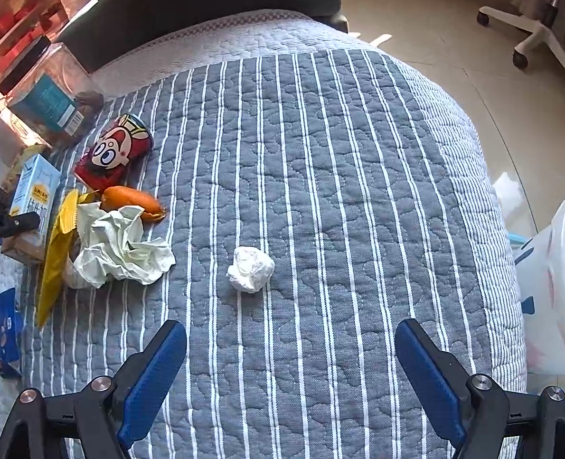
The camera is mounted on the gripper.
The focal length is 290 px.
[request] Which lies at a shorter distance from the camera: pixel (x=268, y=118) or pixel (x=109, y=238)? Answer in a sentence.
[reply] I'd say pixel (x=109, y=238).
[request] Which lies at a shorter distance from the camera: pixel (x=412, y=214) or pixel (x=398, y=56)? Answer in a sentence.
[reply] I'd say pixel (x=412, y=214).
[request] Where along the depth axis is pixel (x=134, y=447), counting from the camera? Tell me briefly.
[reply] Roughly 172 mm from the viewpoint.
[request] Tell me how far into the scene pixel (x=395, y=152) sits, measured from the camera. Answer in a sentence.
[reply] It's roughly 247 mm from the lens.
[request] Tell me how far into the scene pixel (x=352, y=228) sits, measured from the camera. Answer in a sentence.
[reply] That's 225 mm.
